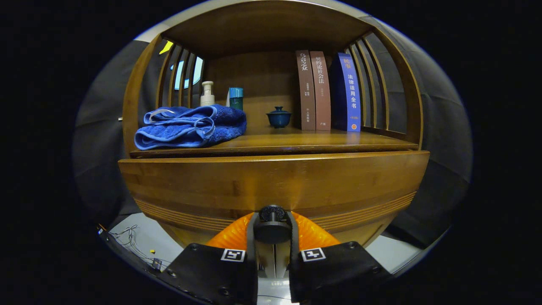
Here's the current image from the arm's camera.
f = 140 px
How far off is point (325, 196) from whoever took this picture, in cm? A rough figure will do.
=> Its depth is about 13 cm.
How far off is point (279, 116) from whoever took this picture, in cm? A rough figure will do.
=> Looks like 35 cm.
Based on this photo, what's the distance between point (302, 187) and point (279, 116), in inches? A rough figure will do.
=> I'd say 11 in.
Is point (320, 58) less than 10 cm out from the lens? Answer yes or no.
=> No
